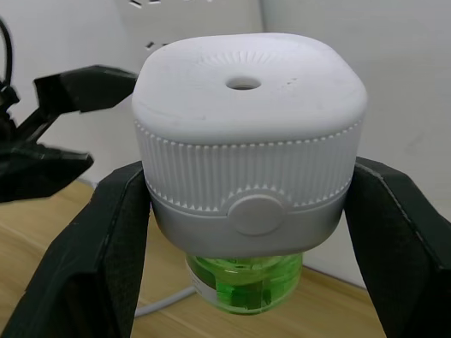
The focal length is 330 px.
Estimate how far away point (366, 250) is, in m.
0.080
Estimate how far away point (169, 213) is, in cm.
8.1
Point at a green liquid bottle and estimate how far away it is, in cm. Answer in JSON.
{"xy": [241, 277], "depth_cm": 9.2}
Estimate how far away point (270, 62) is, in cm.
8.9
